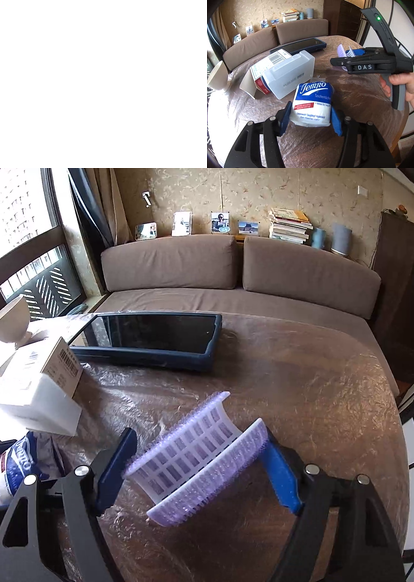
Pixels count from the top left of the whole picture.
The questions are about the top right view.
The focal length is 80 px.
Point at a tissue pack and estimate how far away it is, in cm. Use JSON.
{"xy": [312, 103], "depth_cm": 9.6}
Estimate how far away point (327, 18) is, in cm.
113.5
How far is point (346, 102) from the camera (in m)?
0.13
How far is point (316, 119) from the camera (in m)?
0.09
